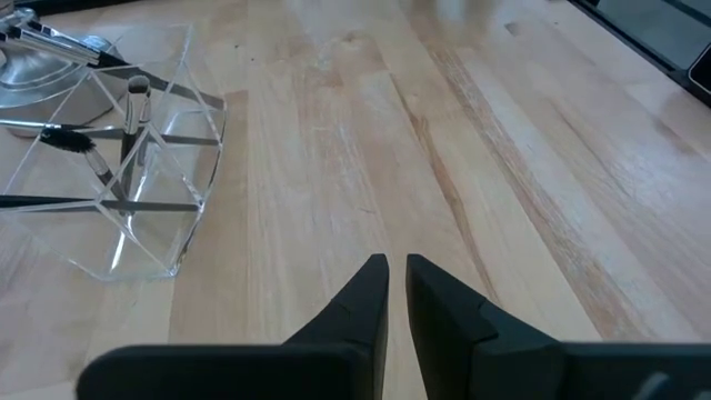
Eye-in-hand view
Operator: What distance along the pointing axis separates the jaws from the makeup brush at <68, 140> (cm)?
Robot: 4 cm from the fingertips.
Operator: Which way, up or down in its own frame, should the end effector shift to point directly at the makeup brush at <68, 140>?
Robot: Move up.
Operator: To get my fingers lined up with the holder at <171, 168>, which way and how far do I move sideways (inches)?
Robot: Roughly 6 in left for the holder at <171, 168>.
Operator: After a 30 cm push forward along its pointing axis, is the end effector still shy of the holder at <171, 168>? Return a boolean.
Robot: false
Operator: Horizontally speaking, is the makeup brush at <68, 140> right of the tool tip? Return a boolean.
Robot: false
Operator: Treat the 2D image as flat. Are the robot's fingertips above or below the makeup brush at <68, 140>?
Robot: The robot's fingertips appear below the makeup brush at <68, 140> in the 2D image.
